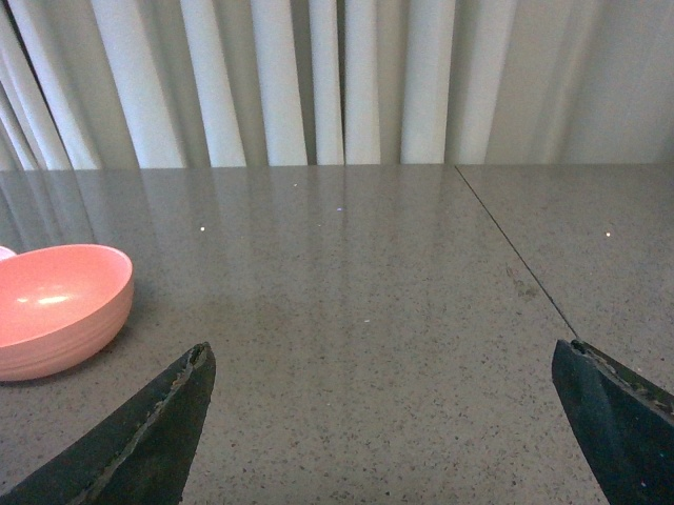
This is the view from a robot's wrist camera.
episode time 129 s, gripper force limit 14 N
<question>Compared with the bowl located at (58, 305), is the surface at (33, 129) farther from the camera? Return a boolean.</question>
<answer>true</answer>
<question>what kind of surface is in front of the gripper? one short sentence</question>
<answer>It's a flat grey surface with fine speckles.</answer>
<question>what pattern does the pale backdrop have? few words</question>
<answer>vertical folds or stripes</answer>
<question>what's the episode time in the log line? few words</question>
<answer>129 s</answer>
<question>If I drew a straight line from the bowl located at (58, 305) to the surface at (77, 67), how long would it be?</question>
<answer>49.2cm</answer>
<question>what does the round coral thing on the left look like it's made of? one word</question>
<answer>Plastic</answer>
